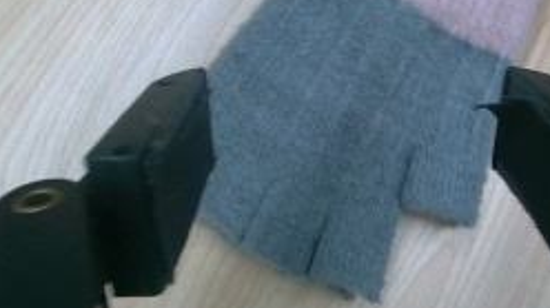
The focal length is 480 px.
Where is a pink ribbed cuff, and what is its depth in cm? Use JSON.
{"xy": [480, 1], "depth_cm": 17.3}
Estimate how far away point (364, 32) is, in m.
0.181
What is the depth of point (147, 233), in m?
0.073
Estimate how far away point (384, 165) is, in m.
0.179
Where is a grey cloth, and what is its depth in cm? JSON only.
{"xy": [351, 136], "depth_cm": 18.0}
